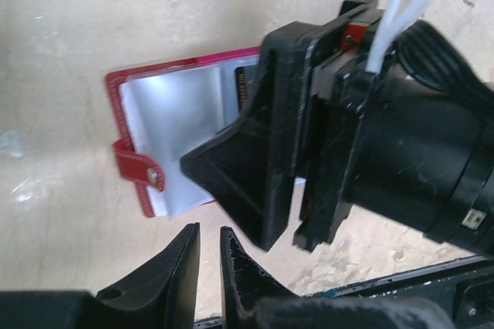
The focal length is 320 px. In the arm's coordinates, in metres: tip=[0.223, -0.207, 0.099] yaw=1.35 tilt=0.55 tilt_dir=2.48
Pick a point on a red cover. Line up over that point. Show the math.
Red cover: pixel (140, 169)
Going straight down, the gripper lands at: (182, 171)
Offset right in the image ≈ -0.029 m
Offset up in the image ≈ 0.009 m
Image right, in the arm's axes = (cos(yaw), sin(yaw)) = (cos(1.35), sin(1.35)) = (0.219, 0.976)
Image up, in the arm's axes = (-sin(yaw), cos(yaw)) = (-0.976, 0.219)
Move = offset right · image right + offset up · image up = -0.029 · (0.219, 0.976) + 0.009 · (-0.976, 0.219) = (-0.015, -0.026) m
Goal = tip + move = (0.223, -0.207) + (-0.015, -0.026) = (0.208, -0.233) m
Distance to move = √((-0.015)² + (-0.026)²) = 0.030 m
Lined up before the move (within 0.02 m)? 0.030 ≥ 0.02, so no
